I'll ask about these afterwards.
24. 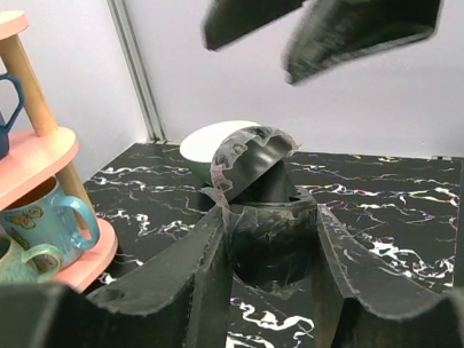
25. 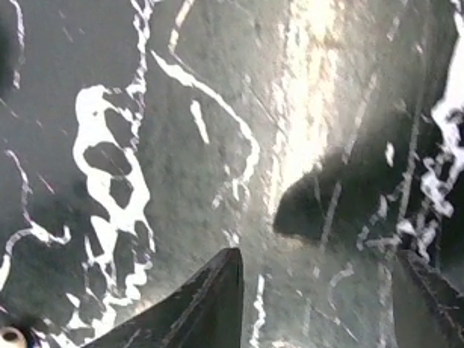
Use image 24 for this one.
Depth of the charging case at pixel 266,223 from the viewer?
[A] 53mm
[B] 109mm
[B] 109mm
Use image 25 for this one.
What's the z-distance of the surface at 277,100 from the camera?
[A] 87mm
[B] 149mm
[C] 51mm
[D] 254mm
[B] 149mm
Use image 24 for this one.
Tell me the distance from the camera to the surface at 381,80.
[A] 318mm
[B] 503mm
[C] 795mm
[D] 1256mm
[C] 795mm
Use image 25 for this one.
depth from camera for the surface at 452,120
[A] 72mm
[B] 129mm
[B] 129mm
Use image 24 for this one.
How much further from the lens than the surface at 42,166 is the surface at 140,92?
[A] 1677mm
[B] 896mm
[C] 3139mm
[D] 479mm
[D] 479mm
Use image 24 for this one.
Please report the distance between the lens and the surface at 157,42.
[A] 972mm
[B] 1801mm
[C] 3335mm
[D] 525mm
[A] 972mm
